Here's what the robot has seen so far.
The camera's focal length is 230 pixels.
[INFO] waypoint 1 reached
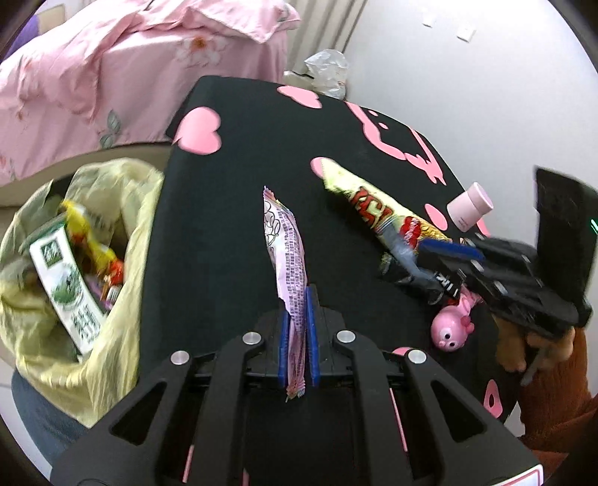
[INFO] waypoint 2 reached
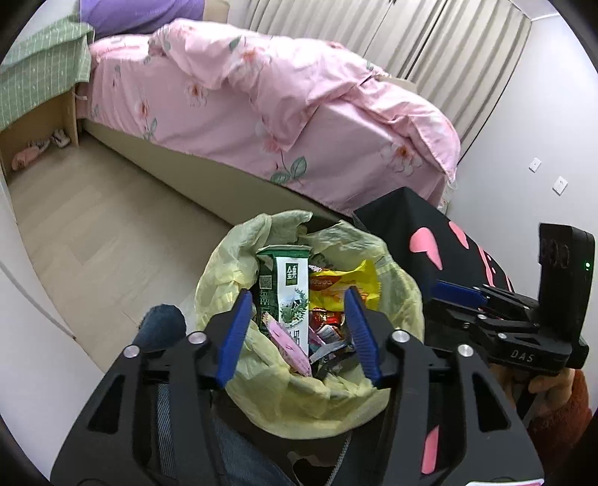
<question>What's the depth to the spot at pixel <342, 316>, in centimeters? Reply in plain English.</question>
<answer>Somewhere near 29 cm.</answer>
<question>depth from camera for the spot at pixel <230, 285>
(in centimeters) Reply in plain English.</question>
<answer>About 18 cm from the camera.</answer>
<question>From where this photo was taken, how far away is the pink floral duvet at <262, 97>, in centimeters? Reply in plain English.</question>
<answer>The depth is 43 cm.</answer>
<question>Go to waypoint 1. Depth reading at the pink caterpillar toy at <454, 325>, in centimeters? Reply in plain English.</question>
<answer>It's 14 cm away.</answer>
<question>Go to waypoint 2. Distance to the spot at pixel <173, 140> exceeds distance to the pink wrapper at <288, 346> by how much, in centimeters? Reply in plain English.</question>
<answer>The spot at pixel <173, 140> is 46 cm farther back.</answer>
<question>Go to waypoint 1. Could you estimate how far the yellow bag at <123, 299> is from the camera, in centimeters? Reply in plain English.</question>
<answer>The camera is 11 cm from the yellow bag at <123, 299>.</answer>
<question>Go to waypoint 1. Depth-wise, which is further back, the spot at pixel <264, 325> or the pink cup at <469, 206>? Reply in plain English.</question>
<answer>Farther: the pink cup at <469, 206></answer>
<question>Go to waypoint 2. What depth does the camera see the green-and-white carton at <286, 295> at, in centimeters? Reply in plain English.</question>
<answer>Roughly 25 cm.</answer>
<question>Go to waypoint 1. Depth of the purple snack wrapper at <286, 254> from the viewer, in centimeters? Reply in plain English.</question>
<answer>Close to 12 cm.</answer>
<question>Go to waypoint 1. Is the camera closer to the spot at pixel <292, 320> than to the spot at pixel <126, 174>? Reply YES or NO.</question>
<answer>YES</answer>
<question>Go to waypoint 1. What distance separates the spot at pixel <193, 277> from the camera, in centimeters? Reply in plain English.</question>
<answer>13 cm from the camera.</answer>
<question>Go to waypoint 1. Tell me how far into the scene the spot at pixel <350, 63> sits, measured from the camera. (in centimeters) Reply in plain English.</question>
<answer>About 152 cm.</answer>
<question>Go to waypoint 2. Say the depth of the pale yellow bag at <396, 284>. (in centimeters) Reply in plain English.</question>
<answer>It's about 27 cm away.</answer>
